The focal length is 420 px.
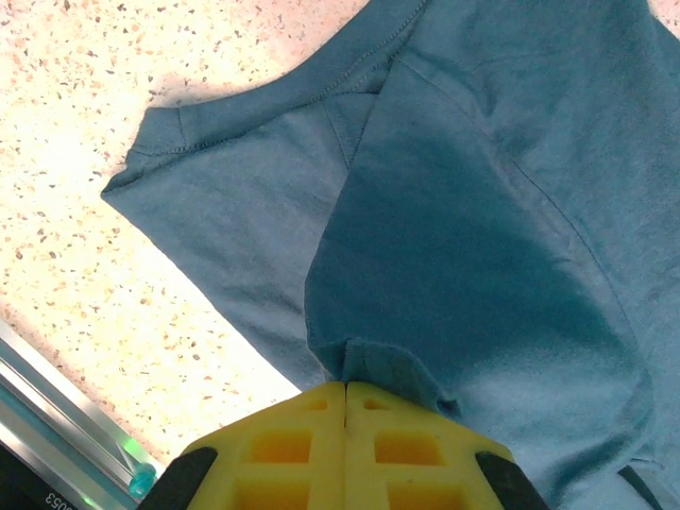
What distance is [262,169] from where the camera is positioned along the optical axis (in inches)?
7.29

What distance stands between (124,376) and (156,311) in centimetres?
4.0

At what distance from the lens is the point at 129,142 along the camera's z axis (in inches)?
7.48

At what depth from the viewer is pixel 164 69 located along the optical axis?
0.605 feet

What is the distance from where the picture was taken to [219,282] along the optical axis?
0.196m

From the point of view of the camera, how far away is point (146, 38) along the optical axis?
7.15 inches

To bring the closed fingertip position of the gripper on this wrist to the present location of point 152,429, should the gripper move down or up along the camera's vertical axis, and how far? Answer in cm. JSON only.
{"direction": "down", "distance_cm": 5.9}

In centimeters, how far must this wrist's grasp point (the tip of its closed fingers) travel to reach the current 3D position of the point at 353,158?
12.3

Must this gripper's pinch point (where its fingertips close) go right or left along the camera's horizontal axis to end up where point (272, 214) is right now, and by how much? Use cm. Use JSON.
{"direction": "left", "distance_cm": 3.3}

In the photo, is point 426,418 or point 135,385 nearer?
point 426,418

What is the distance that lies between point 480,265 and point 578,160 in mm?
70

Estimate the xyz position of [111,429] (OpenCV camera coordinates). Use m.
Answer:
(-0.127, 0.097, 0.227)

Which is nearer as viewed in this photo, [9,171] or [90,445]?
[9,171]

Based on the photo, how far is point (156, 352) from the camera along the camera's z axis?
0.210 meters

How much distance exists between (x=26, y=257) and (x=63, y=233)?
0.074ft

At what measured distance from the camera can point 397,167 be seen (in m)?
0.187

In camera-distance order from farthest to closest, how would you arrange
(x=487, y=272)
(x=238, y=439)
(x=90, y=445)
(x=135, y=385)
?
(x=90, y=445) > (x=135, y=385) > (x=487, y=272) > (x=238, y=439)

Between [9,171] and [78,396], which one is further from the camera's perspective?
[78,396]

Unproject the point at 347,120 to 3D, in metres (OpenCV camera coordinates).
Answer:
(0.004, -0.060, 0.187)

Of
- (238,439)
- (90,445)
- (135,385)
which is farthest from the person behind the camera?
(90,445)

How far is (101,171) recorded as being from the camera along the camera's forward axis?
0.192 m

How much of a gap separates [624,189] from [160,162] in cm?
21.4

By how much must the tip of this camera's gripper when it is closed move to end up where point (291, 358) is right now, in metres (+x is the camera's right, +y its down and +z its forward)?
(-0.025, 0.017, 0.109)

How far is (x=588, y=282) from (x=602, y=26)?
4.56 inches

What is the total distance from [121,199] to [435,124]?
0.466 ft

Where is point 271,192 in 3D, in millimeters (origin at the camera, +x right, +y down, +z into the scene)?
(-31, -28, 189)

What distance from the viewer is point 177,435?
0.722 ft
